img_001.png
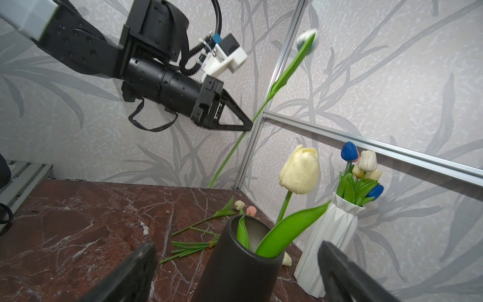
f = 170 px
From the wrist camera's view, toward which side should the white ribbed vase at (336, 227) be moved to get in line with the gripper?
Left.

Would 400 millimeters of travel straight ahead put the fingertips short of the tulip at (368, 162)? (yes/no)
No.

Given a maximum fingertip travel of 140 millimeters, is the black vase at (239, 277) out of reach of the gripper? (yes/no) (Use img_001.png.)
No.

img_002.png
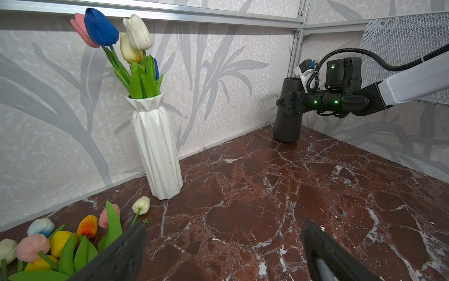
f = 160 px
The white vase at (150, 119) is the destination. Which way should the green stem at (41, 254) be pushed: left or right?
Right.

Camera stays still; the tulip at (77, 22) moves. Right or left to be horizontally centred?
Right.

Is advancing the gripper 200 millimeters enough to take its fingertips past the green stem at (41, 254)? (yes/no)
Yes.

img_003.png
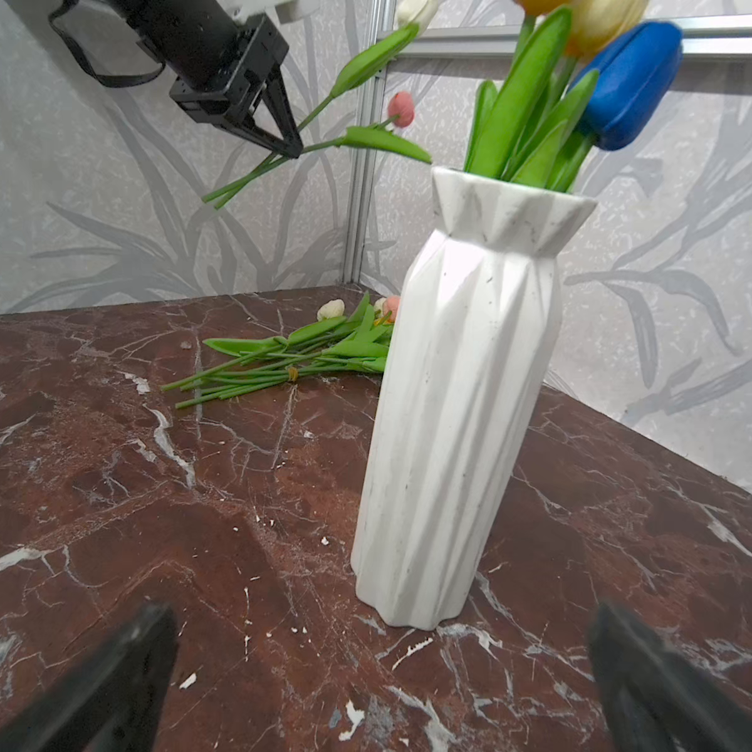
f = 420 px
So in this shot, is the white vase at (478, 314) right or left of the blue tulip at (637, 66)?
Left.

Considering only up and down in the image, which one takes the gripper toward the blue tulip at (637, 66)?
Up.

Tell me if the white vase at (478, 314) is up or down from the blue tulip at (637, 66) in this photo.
Down.

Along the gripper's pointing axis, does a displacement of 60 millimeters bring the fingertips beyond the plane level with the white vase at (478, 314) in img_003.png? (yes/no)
No.

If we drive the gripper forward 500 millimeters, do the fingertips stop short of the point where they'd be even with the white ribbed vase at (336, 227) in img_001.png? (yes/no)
No.

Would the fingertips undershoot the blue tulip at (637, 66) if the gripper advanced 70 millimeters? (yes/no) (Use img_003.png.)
Yes.

